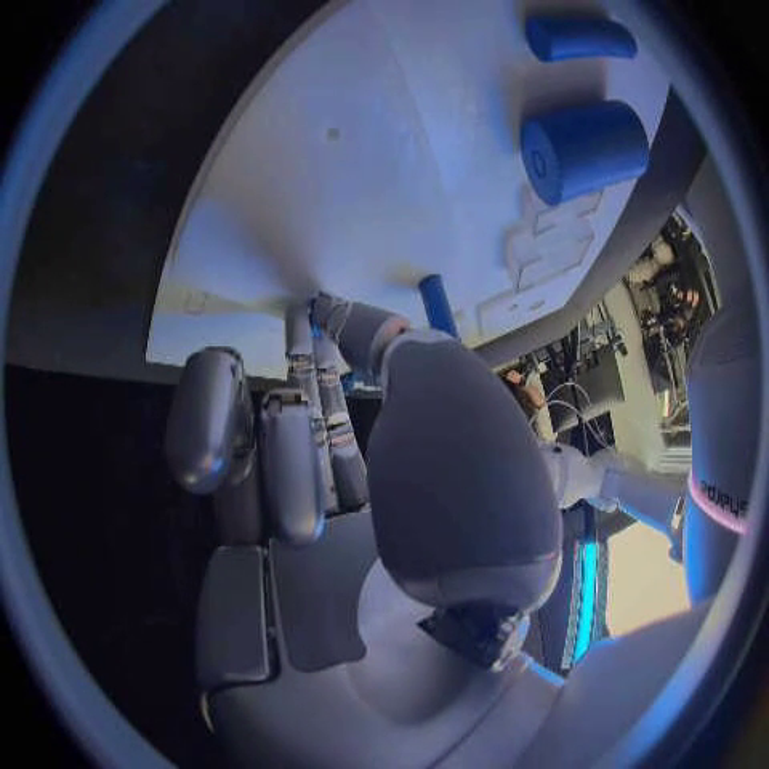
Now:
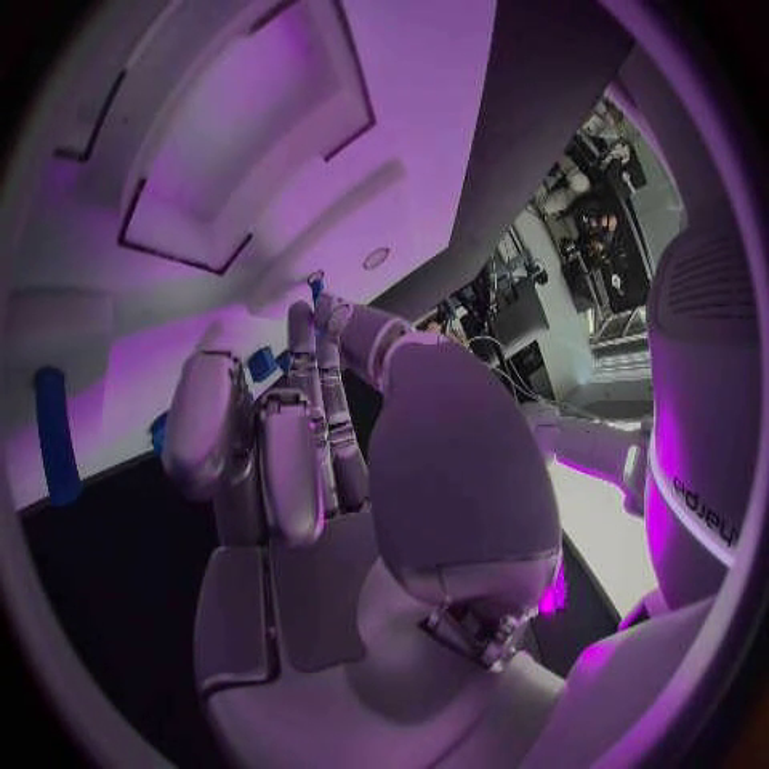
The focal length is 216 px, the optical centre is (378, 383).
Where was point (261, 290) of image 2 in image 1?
[494, 306]
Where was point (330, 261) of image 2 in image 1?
[522, 303]
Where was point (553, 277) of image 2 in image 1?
[633, 350]
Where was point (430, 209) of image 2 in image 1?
[566, 286]
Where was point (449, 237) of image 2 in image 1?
[566, 302]
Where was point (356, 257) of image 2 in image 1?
[530, 304]
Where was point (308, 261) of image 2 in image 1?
[517, 300]
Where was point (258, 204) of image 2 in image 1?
[539, 277]
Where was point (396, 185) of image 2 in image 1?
[561, 275]
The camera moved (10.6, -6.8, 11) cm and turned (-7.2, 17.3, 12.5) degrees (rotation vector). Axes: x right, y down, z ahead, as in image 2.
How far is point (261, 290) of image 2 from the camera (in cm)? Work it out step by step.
Same point in image 1: (494, 306)
Lens distortion: too large to triangulate
Depth ≈ 11.0 cm
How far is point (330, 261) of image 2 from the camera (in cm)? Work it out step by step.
Same point in image 1: (522, 303)
Lens distortion: too large to triangulate
Depth ≈ 12.6 cm
